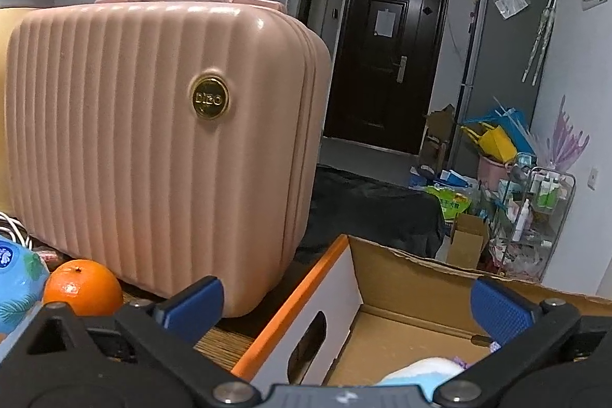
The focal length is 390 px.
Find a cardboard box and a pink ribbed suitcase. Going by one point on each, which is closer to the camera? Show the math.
Cardboard box: at (470, 234), depth ≈ 191.2 cm
Pink ribbed suitcase: at (164, 128), depth ≈ 23.6 cm
Depths: 23.6 < 191.2
Closer to the camera: pink ribbed suitcase
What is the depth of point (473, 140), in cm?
250.6
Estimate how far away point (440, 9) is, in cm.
410.0
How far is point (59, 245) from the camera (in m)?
0.29
